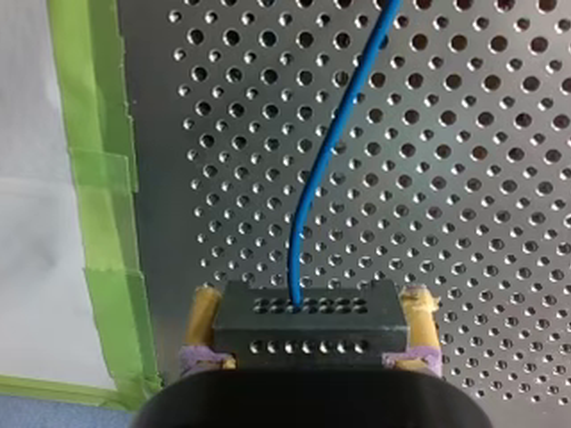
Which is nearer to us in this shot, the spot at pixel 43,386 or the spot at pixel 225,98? Looks like the spot at pixel 225,98.
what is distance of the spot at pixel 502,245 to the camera 13.0 inches from the camera.
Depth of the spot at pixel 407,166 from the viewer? It's roughly 12.3 inches from the lens.
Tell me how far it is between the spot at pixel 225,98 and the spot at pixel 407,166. 4.4 inches
